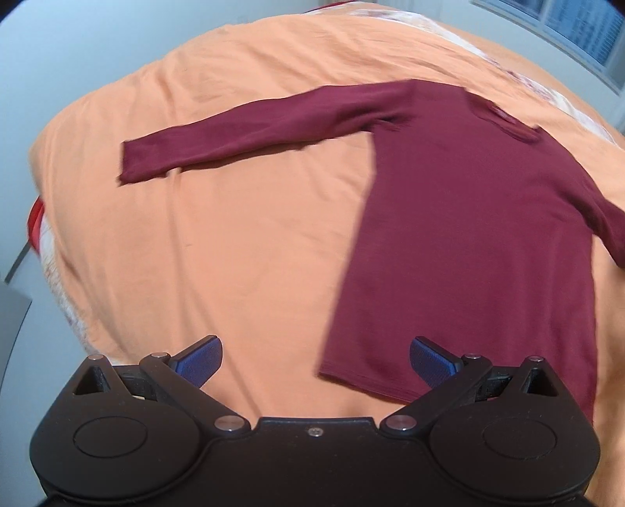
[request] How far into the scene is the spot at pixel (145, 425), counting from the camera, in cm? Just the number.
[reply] 5.3
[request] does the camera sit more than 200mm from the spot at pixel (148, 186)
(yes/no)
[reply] yes
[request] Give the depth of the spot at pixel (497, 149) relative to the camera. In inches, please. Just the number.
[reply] 14.2
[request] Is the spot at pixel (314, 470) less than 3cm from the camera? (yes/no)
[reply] no
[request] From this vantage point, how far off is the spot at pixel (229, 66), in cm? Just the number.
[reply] 42.2
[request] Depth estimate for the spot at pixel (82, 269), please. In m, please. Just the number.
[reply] 0.295
